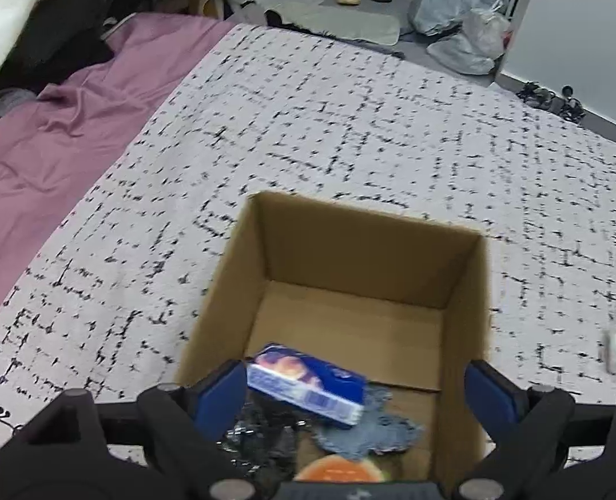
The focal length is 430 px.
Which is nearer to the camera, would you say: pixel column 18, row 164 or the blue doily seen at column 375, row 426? the blue doily seen at column 375, row 426
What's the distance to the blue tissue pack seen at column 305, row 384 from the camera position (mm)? around 238 mm
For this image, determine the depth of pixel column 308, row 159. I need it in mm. around 435 mm
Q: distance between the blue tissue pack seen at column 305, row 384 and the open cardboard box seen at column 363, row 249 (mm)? around 99 mm
